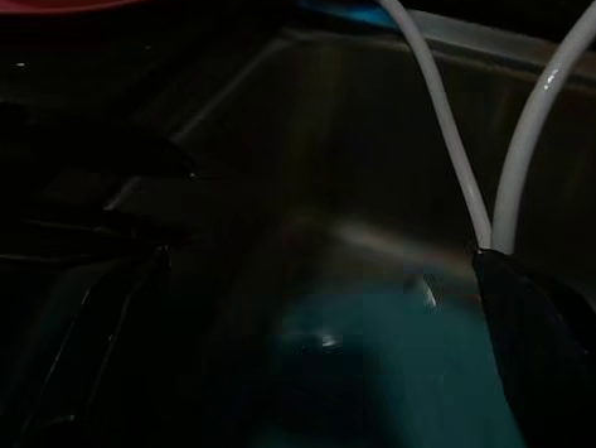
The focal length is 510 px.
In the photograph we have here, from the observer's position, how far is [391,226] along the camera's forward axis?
0.44 meters

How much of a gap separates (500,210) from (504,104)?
0.19 m

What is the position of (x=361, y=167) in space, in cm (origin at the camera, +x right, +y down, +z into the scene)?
(5.0, -4.6, 41.0)

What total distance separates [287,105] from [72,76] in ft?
0.54

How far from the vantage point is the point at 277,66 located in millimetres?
338

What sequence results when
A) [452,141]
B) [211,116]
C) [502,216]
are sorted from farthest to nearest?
[452,141]
[211,116]
[502,216]

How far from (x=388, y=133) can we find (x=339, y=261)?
12.0 cm

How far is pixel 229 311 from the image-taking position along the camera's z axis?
1.212 feet

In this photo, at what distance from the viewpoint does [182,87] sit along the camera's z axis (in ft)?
0.84

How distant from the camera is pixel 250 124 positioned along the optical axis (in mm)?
323

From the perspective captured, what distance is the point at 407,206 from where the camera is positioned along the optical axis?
421 millimetres

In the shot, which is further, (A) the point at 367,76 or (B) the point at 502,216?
(A) the point at 367,76

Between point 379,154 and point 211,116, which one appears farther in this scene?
point 379,154

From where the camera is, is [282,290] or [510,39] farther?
[282,290]

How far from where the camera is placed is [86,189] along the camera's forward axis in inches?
7.62

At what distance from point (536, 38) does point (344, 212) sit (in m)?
0.20

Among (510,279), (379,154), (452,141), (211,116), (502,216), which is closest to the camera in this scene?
(510,279)

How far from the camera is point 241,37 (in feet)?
1.01

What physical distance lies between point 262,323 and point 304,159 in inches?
5.06

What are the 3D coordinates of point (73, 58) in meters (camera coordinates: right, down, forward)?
(-0.108, -0.079, 0.234)

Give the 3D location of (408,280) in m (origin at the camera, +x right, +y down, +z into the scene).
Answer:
(0.092, 0.046, 0.430)

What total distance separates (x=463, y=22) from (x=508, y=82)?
0.05 metres

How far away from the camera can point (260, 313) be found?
0.39 metres
